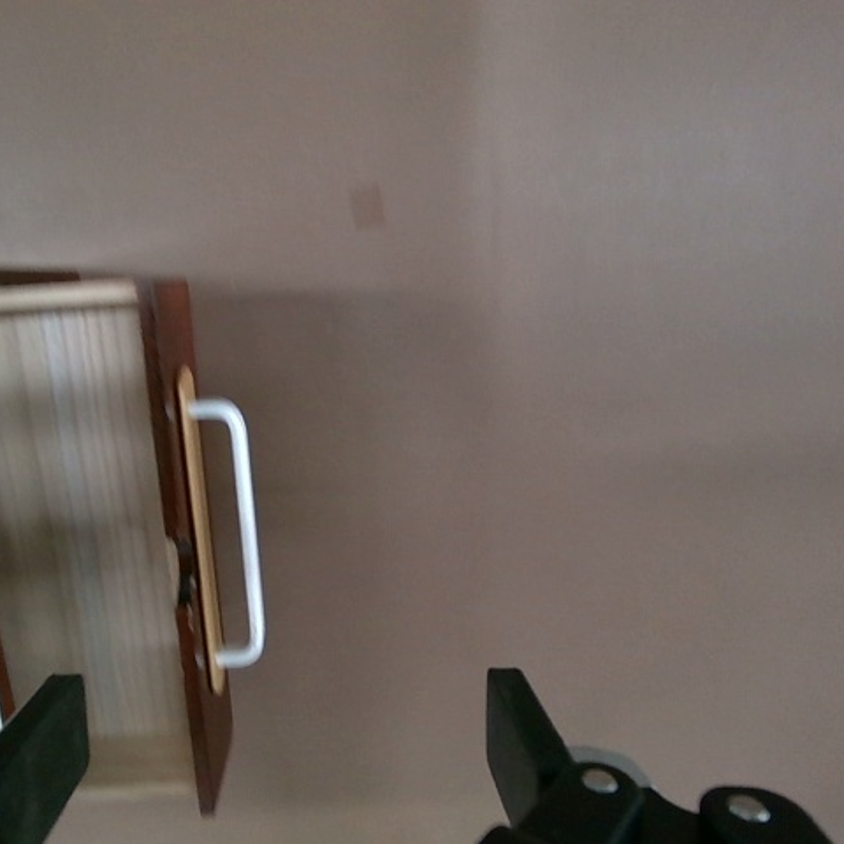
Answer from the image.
The gap from the gripper tips to the drawer at (71, 412) is around 30.9 cm.
Aligning the claw with the white handle at (204, 408) in the gripper frame takes 6.1 cm to the left and 2.6 cm up.
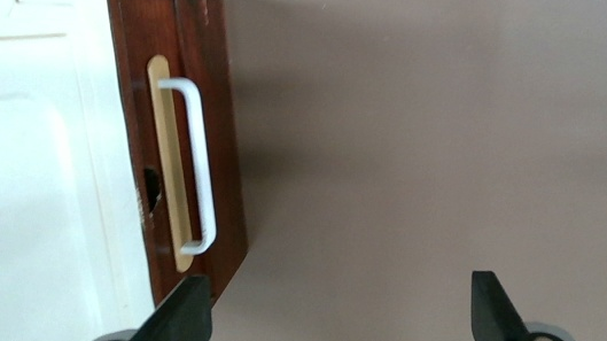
The gap from the gripper tips to the white handle at (185, 86) is around 28.3 cm.
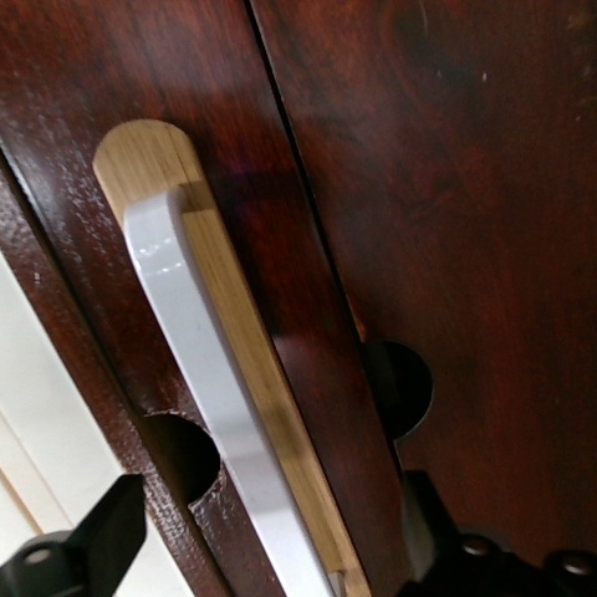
The gap from the gripper tips to the white handle at (161, 254) is around 8.2 cm.
